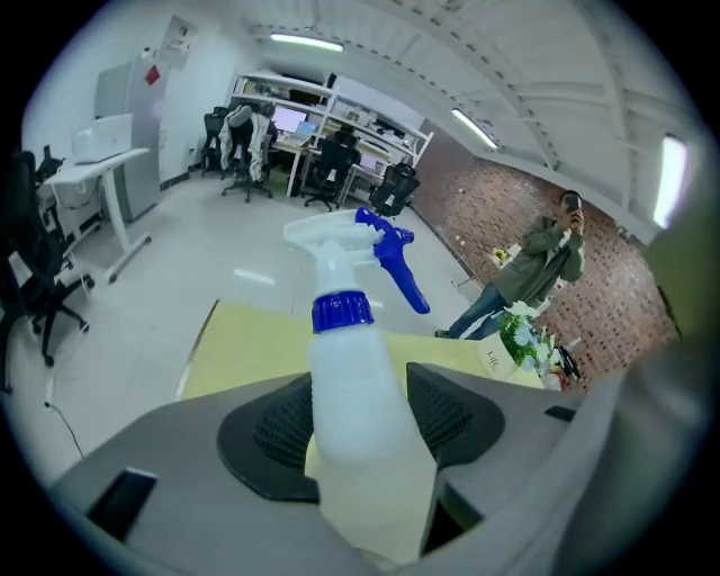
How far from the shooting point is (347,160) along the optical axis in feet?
6.34

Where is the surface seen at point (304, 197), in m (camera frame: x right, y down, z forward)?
(-0.941, -1.420, 2.508)

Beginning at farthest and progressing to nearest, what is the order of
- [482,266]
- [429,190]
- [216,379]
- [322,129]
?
[429,190]
[482,266]
[322,129]
[216,379]

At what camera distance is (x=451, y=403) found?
56 millimetres

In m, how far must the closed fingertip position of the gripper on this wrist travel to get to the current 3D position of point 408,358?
0.23

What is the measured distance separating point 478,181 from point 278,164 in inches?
173.37

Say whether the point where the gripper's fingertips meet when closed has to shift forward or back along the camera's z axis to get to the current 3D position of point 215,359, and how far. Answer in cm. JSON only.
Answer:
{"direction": "forward", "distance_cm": 6.0}

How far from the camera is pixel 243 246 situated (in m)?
1.29

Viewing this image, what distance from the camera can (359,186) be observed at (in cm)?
321.4

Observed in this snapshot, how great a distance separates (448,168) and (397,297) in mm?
4916

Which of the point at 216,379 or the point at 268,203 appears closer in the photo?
the point at 216,379

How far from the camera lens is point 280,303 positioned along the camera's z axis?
3.605 ft

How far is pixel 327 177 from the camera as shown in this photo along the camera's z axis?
2.06m

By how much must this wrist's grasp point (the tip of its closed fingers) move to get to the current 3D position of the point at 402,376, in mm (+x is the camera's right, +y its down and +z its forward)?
(60, 104, 157)

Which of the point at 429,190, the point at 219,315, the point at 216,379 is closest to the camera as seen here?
the point at 216,379

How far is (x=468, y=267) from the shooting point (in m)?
3.38

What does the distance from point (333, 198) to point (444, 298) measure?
246.1 centimetres

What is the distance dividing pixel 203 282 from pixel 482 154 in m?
5.58

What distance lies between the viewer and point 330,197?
270.8cm

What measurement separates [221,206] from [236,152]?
26.01 inches

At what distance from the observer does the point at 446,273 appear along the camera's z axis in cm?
278.7

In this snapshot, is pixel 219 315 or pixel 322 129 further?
pixel 322 129

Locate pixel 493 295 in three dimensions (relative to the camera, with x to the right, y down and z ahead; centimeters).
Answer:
(90.2, 7.3, 100.6)

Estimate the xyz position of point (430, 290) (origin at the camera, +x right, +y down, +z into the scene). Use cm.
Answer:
(89.0, 7.9, 214.3)

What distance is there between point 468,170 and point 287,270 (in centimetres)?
496.8

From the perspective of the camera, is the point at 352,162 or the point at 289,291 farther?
the point at 352,162

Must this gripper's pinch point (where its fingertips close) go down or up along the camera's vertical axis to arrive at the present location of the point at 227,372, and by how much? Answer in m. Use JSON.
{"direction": "down", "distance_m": 0.058}
